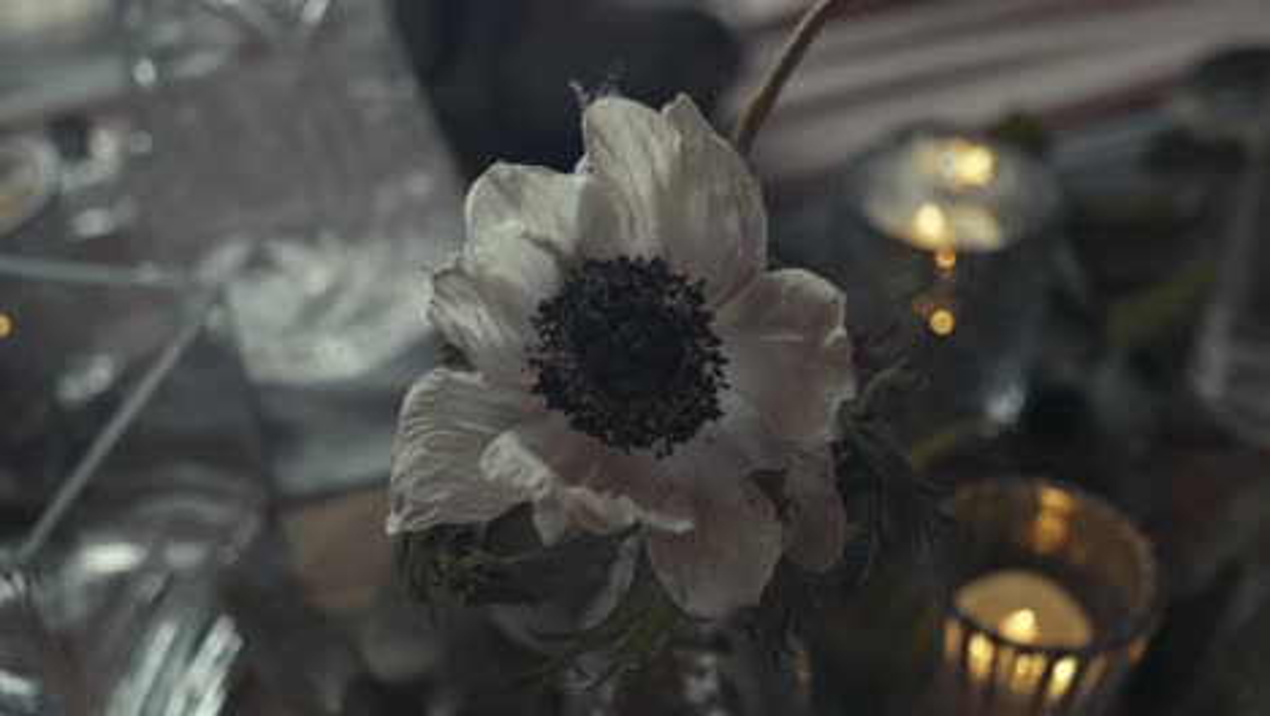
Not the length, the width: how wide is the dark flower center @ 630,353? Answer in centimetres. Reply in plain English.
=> Somewhere near 3.3 cm.
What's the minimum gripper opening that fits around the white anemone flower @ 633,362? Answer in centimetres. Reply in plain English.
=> It measures about 8.2 cm.
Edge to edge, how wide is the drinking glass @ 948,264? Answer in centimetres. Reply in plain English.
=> 6.5 cm wide.
